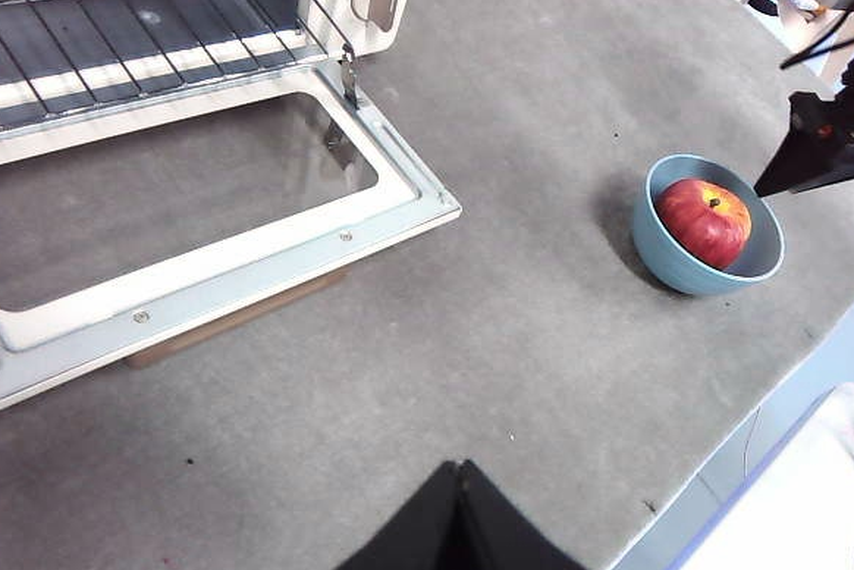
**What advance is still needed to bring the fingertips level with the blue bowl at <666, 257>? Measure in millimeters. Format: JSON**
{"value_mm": 380}

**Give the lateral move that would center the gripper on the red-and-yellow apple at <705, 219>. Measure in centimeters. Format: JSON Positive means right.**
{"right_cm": 18.3}

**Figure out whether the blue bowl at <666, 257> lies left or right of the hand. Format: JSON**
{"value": "right"}

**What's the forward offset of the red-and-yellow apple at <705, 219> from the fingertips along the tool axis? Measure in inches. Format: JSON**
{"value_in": 15.5}

